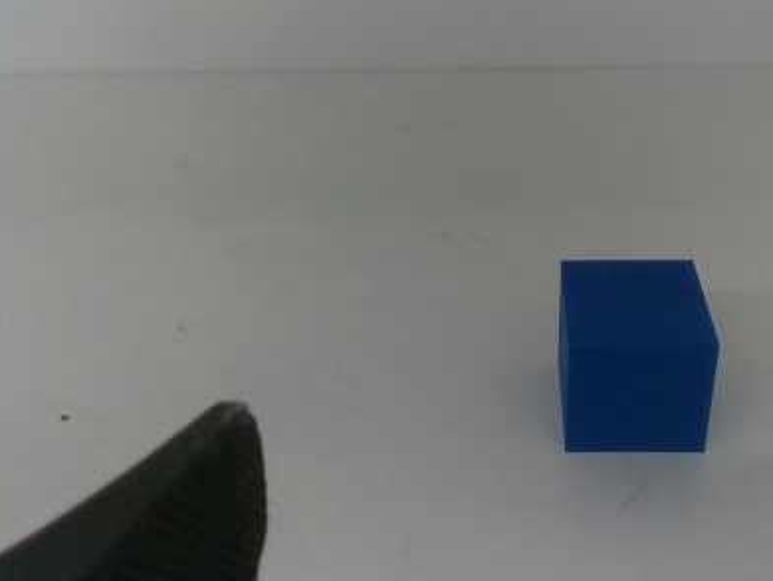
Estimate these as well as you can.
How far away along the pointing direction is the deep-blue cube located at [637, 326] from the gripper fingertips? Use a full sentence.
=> The along-axis distance from the fingertips to the deep-blue cube located at [637, 326] works out to 17.3 cm.
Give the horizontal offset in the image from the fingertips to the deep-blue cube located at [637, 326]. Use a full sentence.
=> Measured left/right from the fingertips, the deep-blue cube located at [637, 326] sits 4.4 cm to the right.
